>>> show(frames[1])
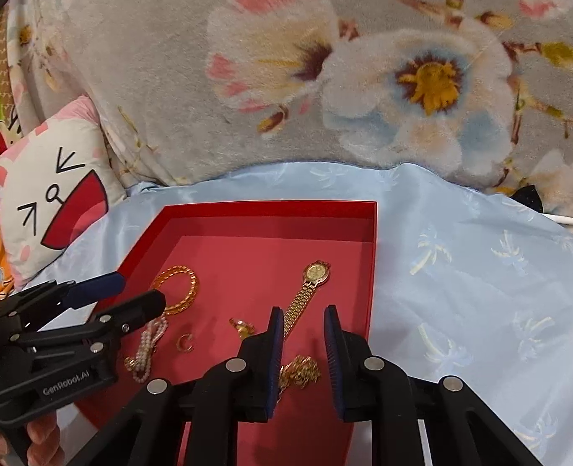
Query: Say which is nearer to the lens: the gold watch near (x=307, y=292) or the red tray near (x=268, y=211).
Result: The gold watch.
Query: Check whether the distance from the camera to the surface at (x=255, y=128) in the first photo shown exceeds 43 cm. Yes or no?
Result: No.
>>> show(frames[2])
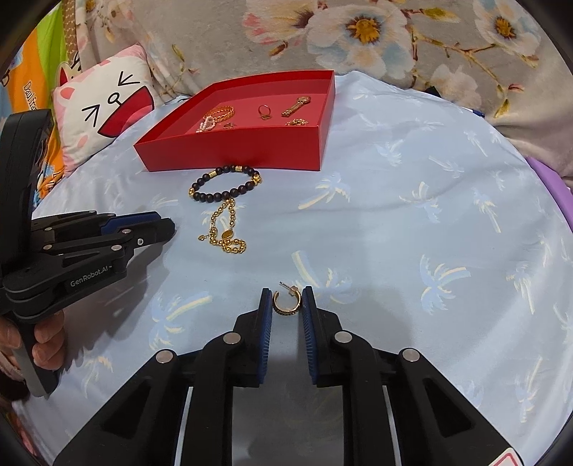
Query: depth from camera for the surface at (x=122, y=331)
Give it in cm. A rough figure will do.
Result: 12 cm.
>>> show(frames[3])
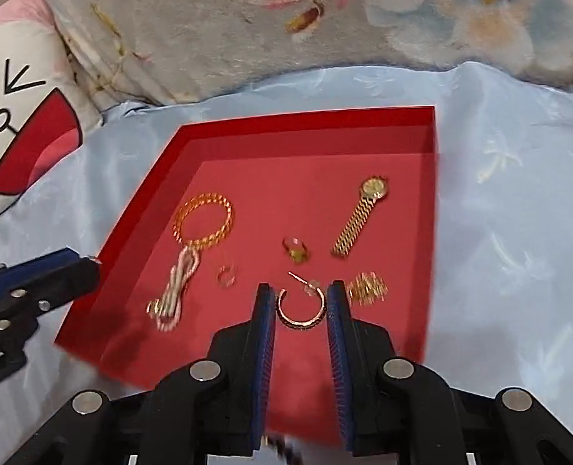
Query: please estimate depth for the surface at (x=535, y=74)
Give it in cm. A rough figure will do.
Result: 31 cm.
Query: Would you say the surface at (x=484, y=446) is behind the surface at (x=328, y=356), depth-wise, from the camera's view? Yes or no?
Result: No.
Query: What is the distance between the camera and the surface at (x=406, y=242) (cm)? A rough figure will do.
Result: 26 cm.
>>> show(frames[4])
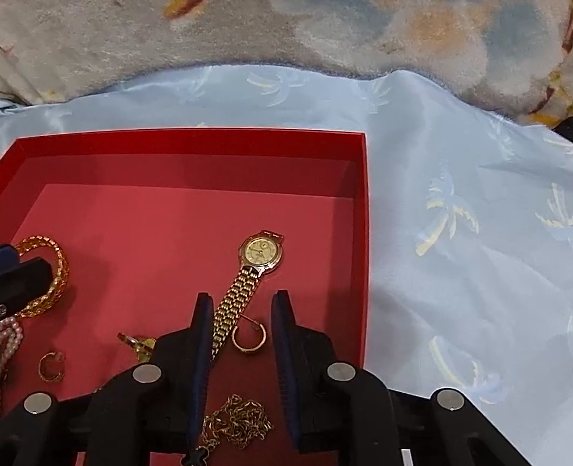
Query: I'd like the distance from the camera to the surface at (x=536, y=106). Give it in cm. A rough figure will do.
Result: 24 cm.
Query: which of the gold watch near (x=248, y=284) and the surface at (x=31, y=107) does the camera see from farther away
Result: The surface at (x=31, y=107).
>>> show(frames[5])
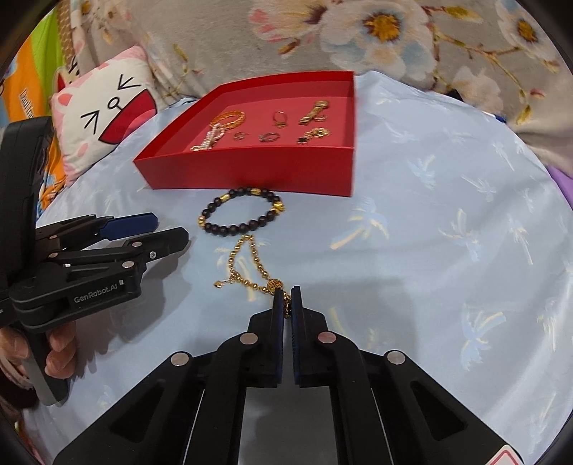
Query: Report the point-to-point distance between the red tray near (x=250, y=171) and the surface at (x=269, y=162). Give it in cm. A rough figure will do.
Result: 2 cm.
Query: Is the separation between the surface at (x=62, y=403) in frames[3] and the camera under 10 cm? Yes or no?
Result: No.
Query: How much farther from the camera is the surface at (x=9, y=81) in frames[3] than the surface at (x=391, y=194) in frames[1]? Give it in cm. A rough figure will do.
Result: 17 cm.
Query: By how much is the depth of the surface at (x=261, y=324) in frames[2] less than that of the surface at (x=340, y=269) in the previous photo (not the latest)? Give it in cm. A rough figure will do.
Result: 10 cm.
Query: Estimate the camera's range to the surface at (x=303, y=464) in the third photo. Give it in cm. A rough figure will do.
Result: 19 cm.
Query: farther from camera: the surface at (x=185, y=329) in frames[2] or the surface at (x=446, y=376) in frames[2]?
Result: The surface at (x=185, y=329) in frames[2].
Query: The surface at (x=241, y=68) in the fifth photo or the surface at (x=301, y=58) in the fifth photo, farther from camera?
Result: The surface at (x=241, y=68) in the fifth photo.
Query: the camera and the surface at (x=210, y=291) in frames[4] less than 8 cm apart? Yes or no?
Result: No.
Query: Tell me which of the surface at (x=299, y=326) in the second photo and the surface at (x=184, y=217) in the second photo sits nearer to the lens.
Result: The surface at (x=299, y=326) in the second photo.
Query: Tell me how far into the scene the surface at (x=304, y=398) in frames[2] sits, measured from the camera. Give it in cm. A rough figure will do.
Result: 9 cm.
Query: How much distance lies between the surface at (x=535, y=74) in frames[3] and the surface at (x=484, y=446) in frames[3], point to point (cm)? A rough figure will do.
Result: 38 cm.
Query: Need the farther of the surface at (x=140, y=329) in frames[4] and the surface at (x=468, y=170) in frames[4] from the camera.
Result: The surface at (x=468, y=170) in frames[4].
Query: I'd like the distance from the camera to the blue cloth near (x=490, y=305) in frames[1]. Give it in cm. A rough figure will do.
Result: 16 cm.
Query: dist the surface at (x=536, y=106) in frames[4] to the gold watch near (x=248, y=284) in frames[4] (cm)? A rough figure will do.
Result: 27 cm.
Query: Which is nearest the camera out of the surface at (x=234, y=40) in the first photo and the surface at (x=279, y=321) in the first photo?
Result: The surface at (x=279, y=321) in the first photo.
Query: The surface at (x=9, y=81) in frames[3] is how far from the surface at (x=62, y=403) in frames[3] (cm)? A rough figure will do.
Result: 47 cm.
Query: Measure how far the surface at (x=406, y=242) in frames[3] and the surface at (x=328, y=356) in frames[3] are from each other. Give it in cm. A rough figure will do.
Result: 10 cm.
